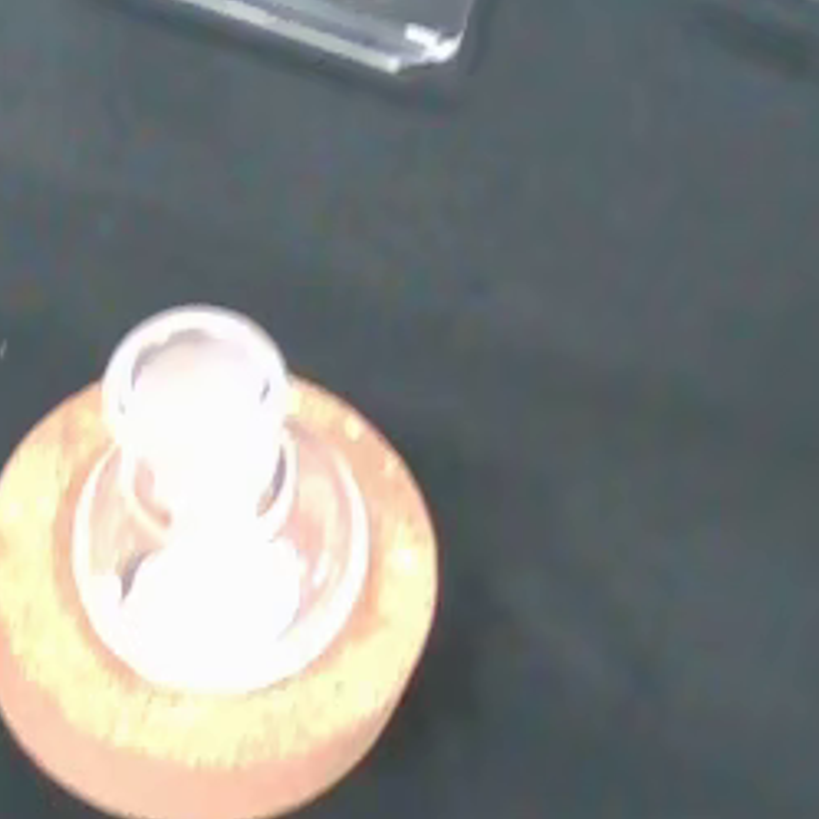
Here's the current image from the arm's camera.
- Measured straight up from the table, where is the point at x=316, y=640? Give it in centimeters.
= 3.2
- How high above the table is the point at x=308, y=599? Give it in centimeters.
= 3.5
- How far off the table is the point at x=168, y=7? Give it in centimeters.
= 0.0
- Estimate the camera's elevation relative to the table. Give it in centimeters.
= 34.7
